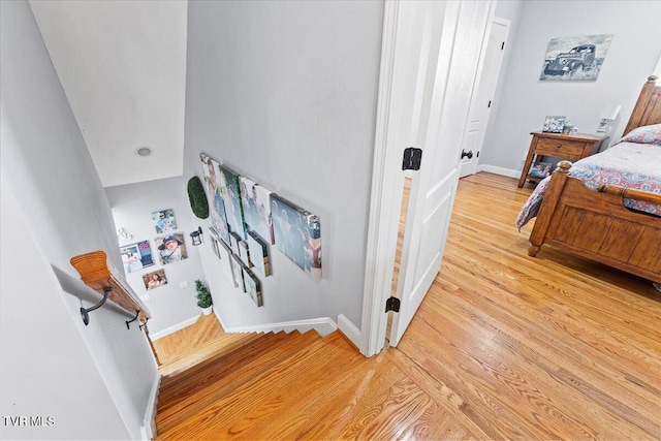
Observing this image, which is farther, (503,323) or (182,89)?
(182,89)

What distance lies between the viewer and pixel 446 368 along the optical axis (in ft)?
4.65

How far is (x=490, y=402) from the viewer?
1.26 metres

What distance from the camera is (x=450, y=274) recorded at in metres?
2.14

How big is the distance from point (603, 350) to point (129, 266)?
17.4 feet

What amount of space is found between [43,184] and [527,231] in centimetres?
352

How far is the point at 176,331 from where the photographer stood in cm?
494

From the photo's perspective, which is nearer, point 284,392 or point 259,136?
point 284,392

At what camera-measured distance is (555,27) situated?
11.7 ft

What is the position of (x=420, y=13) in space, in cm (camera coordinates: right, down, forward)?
(27, -62, 83)

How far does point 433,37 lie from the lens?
0.93 meters

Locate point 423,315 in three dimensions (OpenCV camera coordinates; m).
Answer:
(0.60, 0.61, 1.76)

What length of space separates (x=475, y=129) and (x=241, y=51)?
12.2 ft

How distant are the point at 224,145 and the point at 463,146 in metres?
1.79

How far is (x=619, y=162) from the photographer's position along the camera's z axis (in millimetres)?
1988

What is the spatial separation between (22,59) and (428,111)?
1.80 metres

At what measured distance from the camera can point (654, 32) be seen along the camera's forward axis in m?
2.96

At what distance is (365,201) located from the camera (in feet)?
3.76

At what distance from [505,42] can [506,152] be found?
1.53 meters

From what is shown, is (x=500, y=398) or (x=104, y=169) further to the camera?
(x=104, y=169)

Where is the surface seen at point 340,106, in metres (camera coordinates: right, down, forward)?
(0.04, -0.45, 1.10)

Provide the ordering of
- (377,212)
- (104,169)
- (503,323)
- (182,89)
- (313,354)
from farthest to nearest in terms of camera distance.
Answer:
(104,169)
(182,89)
(503,323)
(313,354)
(377,212)

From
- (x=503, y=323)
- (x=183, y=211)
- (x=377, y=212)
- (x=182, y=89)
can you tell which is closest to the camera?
(x=377, y=212)
